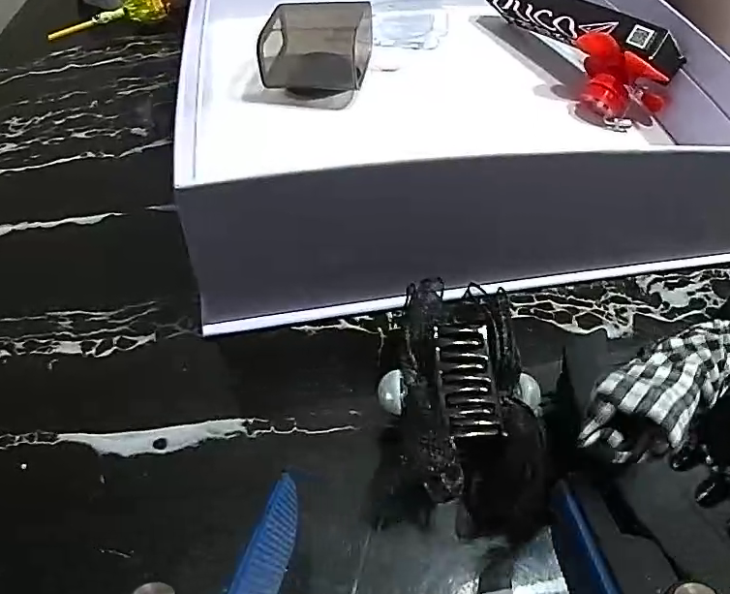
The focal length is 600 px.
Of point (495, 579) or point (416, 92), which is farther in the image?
point (416, 92)

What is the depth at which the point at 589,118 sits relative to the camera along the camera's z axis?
0.264m

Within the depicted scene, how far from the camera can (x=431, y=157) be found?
14.9 centimetres

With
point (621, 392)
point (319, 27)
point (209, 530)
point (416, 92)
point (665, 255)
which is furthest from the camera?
point (416, 92)

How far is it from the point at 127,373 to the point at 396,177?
0.331 feet

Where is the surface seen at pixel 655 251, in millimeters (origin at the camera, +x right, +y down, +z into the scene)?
(107, -18, 200)

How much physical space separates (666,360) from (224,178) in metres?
0.118

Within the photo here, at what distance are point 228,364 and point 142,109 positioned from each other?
15.6 cm

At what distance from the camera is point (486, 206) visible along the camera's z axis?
0.166 metres

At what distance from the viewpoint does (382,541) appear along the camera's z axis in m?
0.145

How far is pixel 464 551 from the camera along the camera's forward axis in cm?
14.3

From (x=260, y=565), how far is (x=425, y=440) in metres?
0.062

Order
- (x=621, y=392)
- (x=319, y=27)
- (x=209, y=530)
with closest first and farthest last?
(x=621, y=392) < (x=209, y=530) < (x=319, y=27)

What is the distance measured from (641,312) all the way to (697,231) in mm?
40

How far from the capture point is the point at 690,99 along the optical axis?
0.240 metres

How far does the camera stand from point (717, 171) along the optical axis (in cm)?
17.0

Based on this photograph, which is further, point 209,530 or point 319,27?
point 319,27

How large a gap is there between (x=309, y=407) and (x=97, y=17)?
0.948ft

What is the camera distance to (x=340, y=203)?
0.154 m

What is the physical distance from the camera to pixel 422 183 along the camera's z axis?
15.4cm

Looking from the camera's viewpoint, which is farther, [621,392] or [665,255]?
[665,255]

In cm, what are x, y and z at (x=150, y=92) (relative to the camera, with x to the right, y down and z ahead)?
(-10.9, -10.3, 27.3)

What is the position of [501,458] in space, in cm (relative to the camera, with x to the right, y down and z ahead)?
(3.3, 4.0, 14.1)
